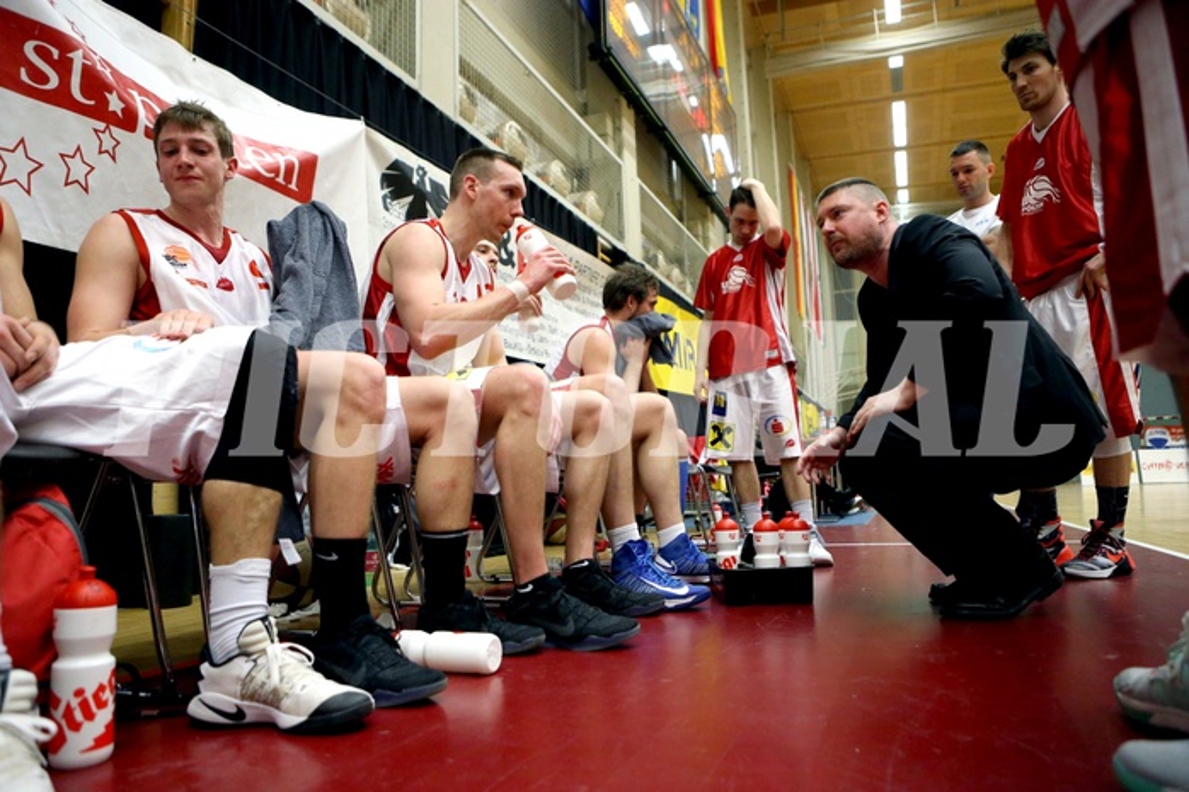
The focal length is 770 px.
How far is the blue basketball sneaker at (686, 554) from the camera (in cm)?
261.9
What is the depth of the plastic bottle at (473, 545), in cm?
345.7
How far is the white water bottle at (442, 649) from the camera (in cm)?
141.3
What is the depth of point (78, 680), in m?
0.983
